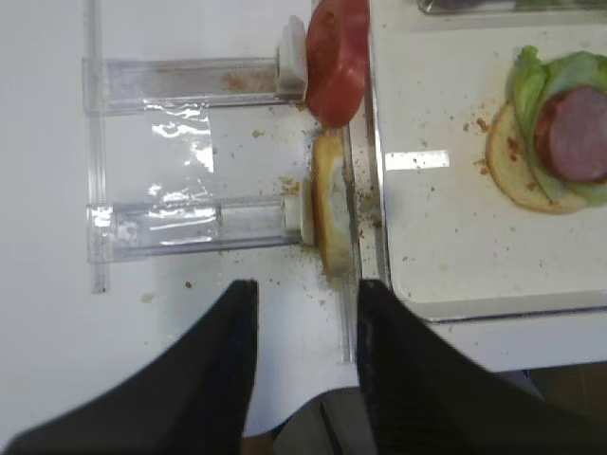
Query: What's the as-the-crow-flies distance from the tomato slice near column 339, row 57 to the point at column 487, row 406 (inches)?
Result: 10.0
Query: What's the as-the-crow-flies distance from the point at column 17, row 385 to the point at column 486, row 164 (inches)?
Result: 14.1
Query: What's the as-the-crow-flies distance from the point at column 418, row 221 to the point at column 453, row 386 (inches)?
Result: 10.8
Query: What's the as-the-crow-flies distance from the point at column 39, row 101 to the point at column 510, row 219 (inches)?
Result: 13.7
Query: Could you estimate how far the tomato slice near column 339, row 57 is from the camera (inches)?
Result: 11.3
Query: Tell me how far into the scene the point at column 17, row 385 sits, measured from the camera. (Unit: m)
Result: 0.310
